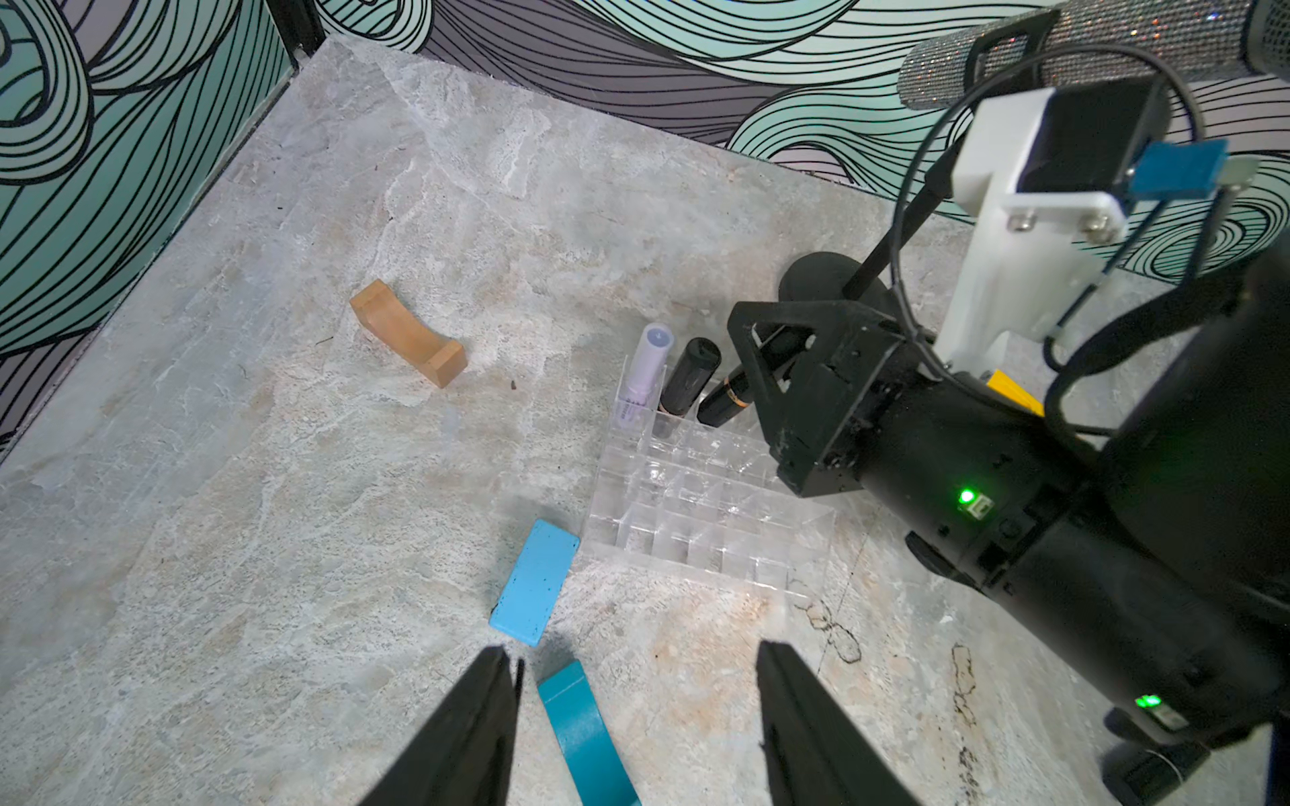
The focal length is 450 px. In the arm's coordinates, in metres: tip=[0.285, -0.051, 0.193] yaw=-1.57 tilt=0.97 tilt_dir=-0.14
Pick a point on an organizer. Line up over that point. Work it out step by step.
Organizer: pixel (697, 516)
Where the gripper would land: (573, 668)
Error right in the image ≈ 0.080 m
Error up in the image ≈ 0.086 m
Image right, in the arm's axes = (cos(yaw), sin(yaw)) = (cos(-1.57), sin(-1.57)) = (0.001, -1.000)
Image up, in the arm's axes = (-sin(yaw), cos(yaw)) = (1.000, 0.001)
Move = error right × image right + error up × image up = 0.080 × (0.001, -1.000) + 0.086 × (1.000, 0.001) = (0.086, -0.080) m
Goal = tip + move = (0.285, -0.051) + (0.086, -0.080) = (0.371, -0.131) m
Length of the move = √(0.086² + (-0.080)²) = 0.117 m
Lined up to begin with (within 0.02 m)? 0.117 ≥ 0.02, so no
